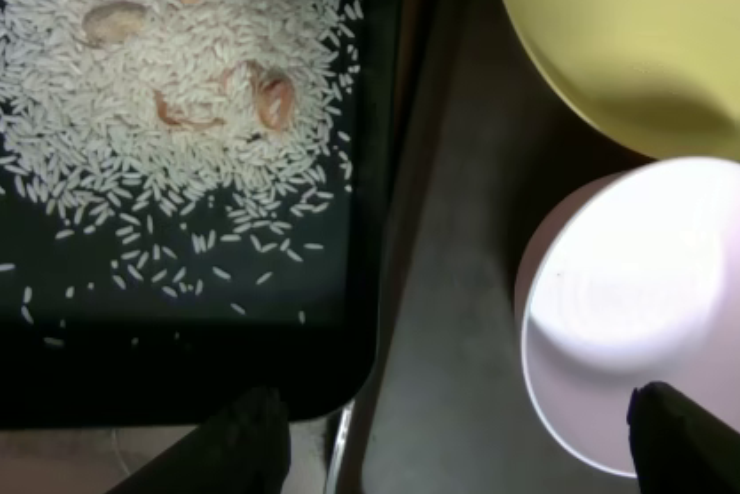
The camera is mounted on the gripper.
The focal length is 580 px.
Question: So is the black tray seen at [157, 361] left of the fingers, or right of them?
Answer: Left.

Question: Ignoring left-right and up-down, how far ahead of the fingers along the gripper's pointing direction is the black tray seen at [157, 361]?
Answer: 9.1 cm.

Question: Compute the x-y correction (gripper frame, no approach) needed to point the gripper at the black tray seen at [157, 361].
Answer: 10.7 cm left and 6.8 cm down.

